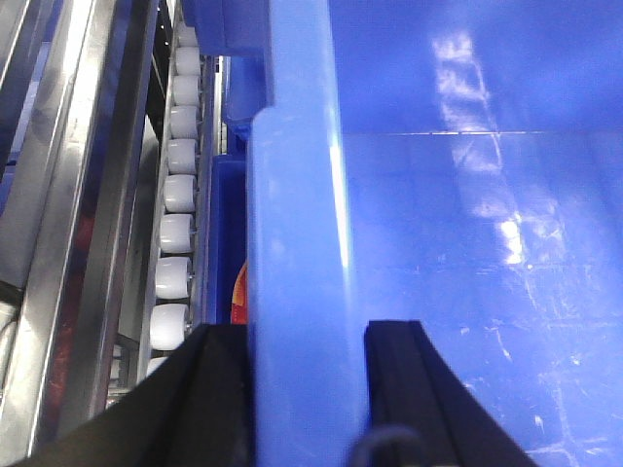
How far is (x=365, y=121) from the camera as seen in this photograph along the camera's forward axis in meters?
0.301

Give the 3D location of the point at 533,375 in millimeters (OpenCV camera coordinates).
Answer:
(126, 87, 258)

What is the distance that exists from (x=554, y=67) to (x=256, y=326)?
25.3cm

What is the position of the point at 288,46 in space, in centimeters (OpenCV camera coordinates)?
(-0.2, -3.9, 11.3)

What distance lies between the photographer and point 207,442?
0.232 feet

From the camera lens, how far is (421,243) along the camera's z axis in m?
0.285

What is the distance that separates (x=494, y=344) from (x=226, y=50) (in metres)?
0.230

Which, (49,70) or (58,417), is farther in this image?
(49,70)

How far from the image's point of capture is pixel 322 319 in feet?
0.279

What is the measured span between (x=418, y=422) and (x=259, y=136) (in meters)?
0.061

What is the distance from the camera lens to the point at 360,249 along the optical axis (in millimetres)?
281

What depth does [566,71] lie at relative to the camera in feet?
0.883

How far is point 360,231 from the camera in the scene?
285 millimetres

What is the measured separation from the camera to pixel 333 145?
0.330ft

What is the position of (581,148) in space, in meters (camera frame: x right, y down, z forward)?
(0.183, -0.041, 0.313)

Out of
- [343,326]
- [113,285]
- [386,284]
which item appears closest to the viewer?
[343,326]

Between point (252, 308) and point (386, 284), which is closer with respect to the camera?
point (252, 308)

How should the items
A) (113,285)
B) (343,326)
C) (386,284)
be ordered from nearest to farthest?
1. (343,326)
2. (386,284)
3. (113,285)

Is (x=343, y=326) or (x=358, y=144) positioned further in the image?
(x=358, y=144)

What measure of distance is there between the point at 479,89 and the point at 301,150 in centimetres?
21.6

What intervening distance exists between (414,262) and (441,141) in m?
0.085

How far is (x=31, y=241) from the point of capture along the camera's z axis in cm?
32.7

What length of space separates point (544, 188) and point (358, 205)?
0.118 metres
